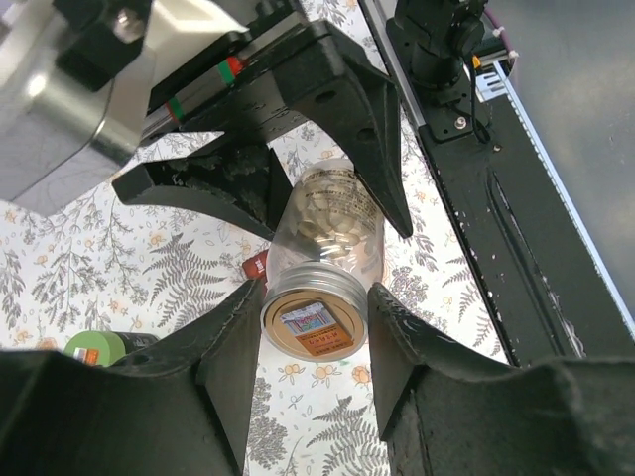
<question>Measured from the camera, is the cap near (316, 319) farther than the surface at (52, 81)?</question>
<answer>yes</answer>
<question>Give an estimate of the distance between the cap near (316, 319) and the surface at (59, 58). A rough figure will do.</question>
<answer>103 mm</answer>
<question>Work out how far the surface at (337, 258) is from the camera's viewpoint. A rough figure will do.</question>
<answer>149 mm</answer>
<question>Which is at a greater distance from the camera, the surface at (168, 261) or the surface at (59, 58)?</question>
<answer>the surface at (168, 261)</answer>
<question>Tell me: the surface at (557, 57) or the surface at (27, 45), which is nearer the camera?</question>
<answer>the surface at (27, 45)</answer>
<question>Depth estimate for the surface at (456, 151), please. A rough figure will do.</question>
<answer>477 mm</answer>
